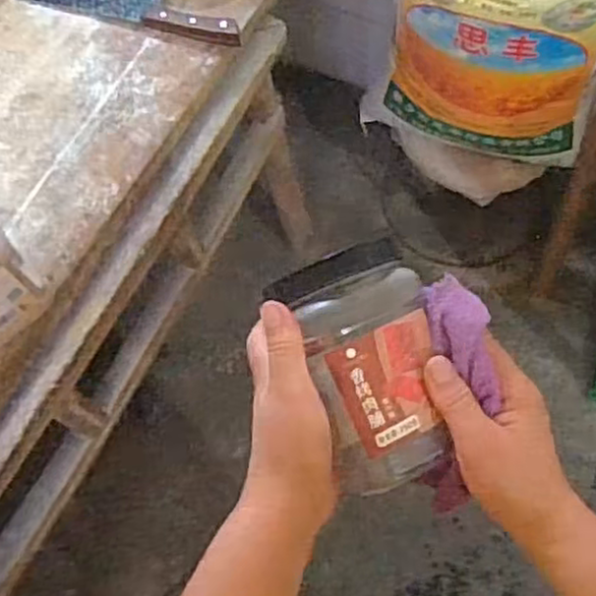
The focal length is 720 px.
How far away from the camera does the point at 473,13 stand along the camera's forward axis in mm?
927

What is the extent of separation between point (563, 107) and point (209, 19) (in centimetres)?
56.9

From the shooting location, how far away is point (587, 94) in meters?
1.08

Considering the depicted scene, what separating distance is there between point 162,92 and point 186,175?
0.10 m

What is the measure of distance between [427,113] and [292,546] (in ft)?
2.94

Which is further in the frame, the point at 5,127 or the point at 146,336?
the point at 146,336

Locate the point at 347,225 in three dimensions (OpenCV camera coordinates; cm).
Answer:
(11.5, -16.6, 161.0)

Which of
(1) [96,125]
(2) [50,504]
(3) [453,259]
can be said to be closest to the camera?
(1) [96,125]

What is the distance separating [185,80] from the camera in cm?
88.4

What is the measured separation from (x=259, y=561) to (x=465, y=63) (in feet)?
2.80

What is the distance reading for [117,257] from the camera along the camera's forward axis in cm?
86.1

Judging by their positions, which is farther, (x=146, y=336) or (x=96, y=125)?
(x=146, y=336)

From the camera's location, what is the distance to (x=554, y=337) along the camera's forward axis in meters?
1.46

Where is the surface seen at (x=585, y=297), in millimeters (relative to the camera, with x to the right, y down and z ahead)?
(593, 0, 1414)

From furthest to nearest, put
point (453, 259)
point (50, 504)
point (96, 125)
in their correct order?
point (453, 259), point (50, 504), point (96, 125)

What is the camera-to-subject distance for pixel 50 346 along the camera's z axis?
32.27 inches

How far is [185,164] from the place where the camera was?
902mm

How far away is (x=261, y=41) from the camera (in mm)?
943

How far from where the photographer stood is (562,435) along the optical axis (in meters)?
1.47

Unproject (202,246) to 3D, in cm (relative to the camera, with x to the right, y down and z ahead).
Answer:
(-13.0, -7.6, 104.1)

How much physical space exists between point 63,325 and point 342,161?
885mm

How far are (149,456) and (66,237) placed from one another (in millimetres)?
702
